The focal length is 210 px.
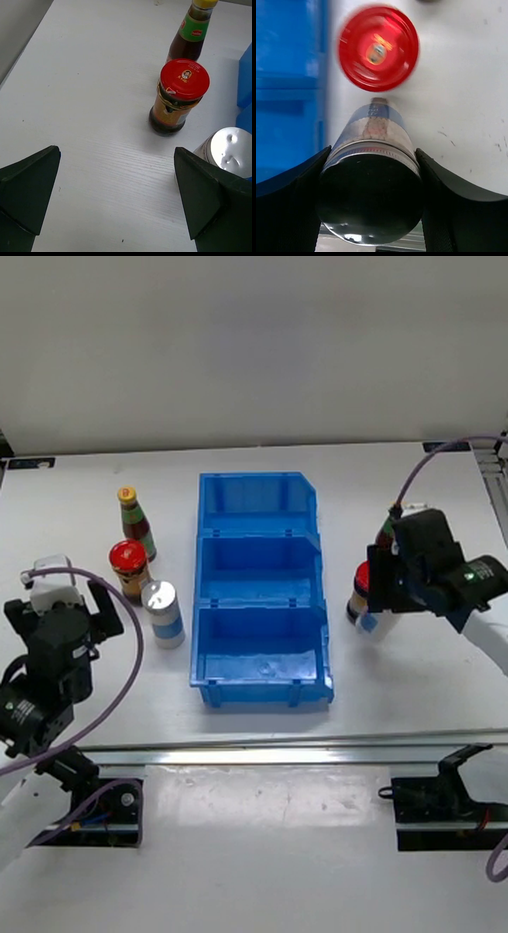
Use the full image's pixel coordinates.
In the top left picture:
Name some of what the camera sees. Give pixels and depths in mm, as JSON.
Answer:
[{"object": "slim bottle", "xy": [193, 32], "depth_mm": 299}]

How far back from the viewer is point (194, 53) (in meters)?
0.331

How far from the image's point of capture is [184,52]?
32.9 centimetres

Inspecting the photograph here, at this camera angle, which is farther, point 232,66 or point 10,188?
point 232,66

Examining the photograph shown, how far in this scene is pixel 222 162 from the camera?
212 mm

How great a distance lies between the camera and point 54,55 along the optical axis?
0.454 metres

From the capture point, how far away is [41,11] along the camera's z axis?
541 millimetres

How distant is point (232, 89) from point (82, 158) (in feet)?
1.098

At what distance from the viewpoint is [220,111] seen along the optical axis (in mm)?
407

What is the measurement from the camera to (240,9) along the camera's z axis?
1.764 ft

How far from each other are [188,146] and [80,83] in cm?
24.7

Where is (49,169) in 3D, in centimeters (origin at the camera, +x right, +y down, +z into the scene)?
(-4.9, 2.8, 13.2)

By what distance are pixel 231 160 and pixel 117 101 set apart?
0.249 m

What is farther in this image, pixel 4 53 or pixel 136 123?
pixel 4 53

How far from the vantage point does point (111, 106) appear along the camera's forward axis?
40.4cm

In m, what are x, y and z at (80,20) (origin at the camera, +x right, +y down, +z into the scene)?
(-0.113, -0.260, 0.504)

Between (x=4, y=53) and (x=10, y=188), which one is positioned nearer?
(x=10, y=188)
